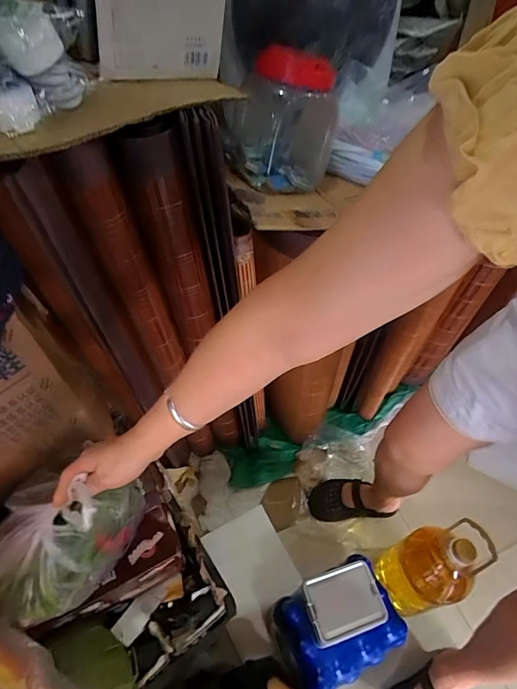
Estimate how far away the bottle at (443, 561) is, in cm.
87.2
